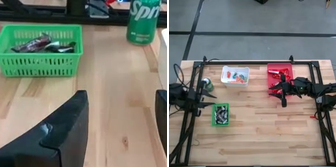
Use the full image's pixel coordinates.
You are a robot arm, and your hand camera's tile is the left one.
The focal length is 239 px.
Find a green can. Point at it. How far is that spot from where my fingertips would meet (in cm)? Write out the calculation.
Where the fingertips would meet: at (127, 102), depth ~ 10.9 cm
Green can: at (144, 15), depth ~ 50.0 cm
Ahead = object depth - fingertip depth = 50.0 - 10.9 = 39.1 cm
Right of the fingertips ~ 7.4 cm
Down from the fingertips ~ -11.6 cm
Total distance = sqrt(ahead**2 + right**2 + down**2) = sqrt(39.1**2 + 7.4**2 + (-11.6)**2) = 41.5 cm
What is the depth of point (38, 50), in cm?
44.0
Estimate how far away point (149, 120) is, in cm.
36.0
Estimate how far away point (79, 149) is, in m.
0.079
